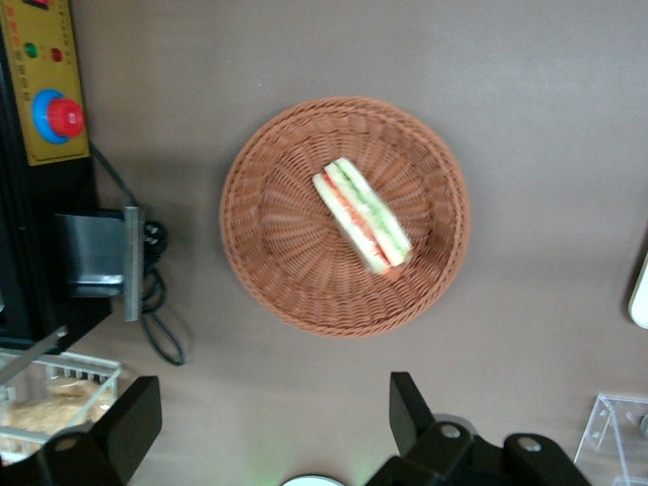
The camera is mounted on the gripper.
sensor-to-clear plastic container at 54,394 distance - 60.8 cm
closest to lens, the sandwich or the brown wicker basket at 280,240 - the sandwich
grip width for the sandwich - 5.3 cm
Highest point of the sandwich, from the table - 12.9 cm
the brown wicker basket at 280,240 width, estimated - 28.9 cm
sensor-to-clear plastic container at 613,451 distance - 60.1 cm
